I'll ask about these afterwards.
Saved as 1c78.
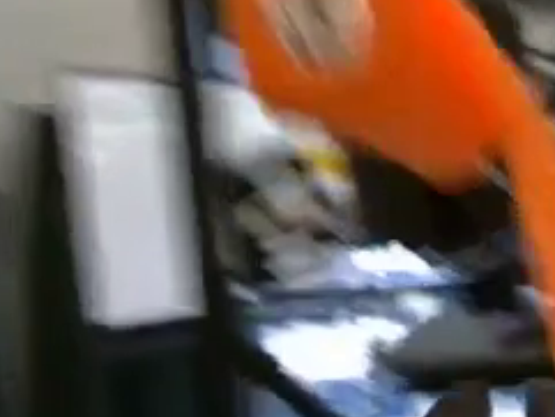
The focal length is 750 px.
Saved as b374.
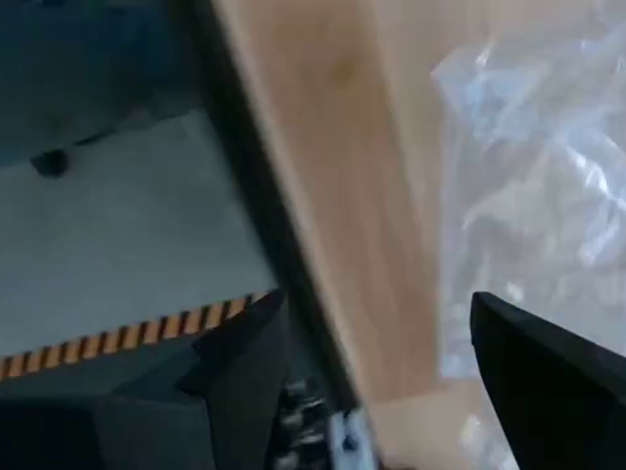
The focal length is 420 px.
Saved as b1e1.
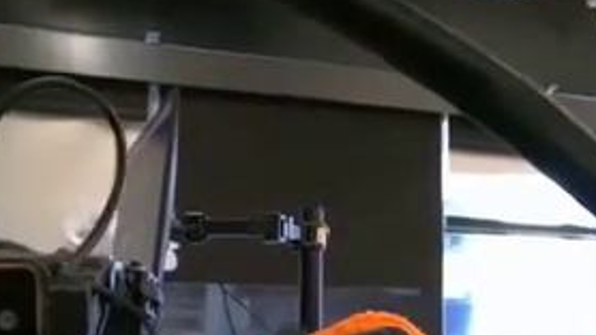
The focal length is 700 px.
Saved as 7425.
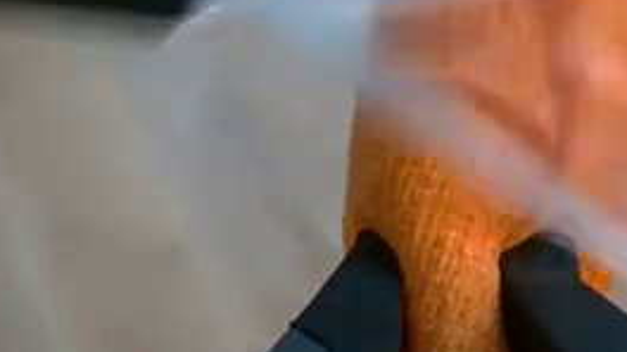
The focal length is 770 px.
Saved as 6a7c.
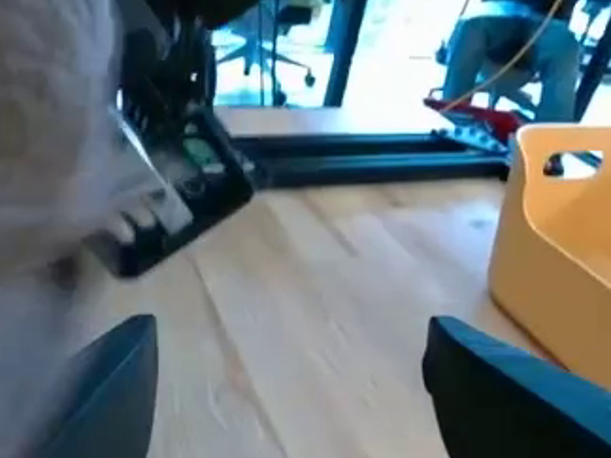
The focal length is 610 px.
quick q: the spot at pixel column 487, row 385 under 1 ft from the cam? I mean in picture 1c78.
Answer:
no
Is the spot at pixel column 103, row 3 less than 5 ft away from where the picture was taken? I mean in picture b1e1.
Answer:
no
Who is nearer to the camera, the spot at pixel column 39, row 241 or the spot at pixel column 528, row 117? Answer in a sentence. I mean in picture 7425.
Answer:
Comparing the spot at pixel column 39, row 241 with the spot at pixel column 528, row 117, the nearer to the camera is the spot at pixel column 528, row 117.
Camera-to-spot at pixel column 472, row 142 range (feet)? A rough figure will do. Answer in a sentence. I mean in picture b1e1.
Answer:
The spot at pixel column 472, row 142 is at a depth of 13 ft.
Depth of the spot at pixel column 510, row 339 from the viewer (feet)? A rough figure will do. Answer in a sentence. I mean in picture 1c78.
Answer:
The spot at pixel column 510, row 339 sits 3 ft from the camera.
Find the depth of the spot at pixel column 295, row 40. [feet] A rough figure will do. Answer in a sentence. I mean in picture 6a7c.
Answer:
The spot at pixel column 295, row 40 appears at a camera distance of 10 ft.
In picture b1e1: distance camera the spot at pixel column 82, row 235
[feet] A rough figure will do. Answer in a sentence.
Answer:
The distance from the camera to the spot at pixel column 82, row 235 is 10 ft.
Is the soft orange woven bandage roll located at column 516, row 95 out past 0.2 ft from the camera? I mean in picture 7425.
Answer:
yes
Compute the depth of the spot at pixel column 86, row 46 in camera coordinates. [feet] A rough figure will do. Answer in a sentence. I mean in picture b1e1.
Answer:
Along the camera's viewing axis, the spot at pixel column 86, row 46 is 11 ft out.
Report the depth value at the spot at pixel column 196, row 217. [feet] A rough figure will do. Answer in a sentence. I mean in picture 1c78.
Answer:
The z-distance from the camera to the spot at pixel column 196, row 217 is 2 ft.
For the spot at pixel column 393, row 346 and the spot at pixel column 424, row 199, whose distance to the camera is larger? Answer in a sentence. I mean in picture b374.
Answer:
Seen from the camera, of the spot at pixel column 393, row 346 and the spot at pixel column 424, row 199 the further one is the spot at pixel column 393, row 346.
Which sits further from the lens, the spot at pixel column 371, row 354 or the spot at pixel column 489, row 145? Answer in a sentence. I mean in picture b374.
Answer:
Comparing the spot at pixel column 489, row 145 with the spot at pixel column 371, row 354, the object at greater depth is the spot at pixel column 371, row 354.
